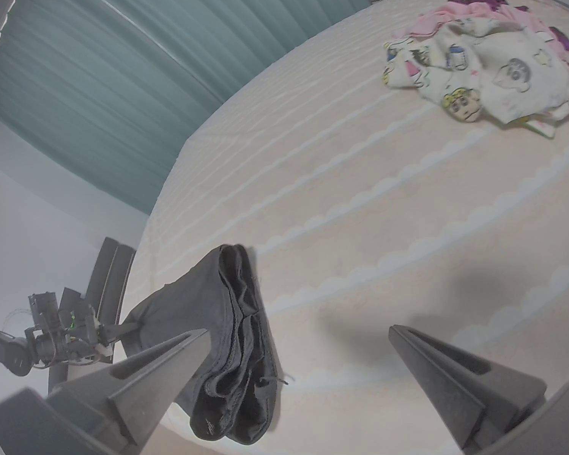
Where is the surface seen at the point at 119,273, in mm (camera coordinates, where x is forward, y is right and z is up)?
(1612, -1666, -445)

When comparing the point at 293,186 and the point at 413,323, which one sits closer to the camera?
the point at 413,323

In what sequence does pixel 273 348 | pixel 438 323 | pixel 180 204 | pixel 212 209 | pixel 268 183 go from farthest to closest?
pixel 180 204 → pixel 212 209 → pixel 268 183 → pixel 273 348 → pixel 438 323

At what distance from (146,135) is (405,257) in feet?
6.677

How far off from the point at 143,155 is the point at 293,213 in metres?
2.014

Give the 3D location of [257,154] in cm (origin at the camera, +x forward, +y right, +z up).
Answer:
(38.7, -5.5, 14.9)

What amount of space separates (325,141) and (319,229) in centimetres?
14.6

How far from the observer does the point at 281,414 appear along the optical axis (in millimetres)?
133

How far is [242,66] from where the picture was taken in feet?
3.842

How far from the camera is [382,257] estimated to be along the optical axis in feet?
0.508

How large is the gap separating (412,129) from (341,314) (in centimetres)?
22.0

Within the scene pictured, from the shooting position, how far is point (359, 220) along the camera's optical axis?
7.27 inches

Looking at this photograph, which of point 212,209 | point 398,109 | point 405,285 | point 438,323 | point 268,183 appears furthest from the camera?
point 212,209

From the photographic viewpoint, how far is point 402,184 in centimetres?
17.3

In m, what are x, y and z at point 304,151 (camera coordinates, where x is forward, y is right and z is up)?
(0.295, 0.031, 0.118)

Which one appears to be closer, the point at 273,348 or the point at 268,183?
the point at 273,348

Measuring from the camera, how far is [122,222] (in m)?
1.814

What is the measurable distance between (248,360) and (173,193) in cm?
71.0

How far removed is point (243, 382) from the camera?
0.158 metres

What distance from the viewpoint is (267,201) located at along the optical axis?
0.960 ft

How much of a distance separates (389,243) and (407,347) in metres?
0.103

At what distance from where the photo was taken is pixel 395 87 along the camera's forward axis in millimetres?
237

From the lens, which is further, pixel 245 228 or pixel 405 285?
pixel 245 228
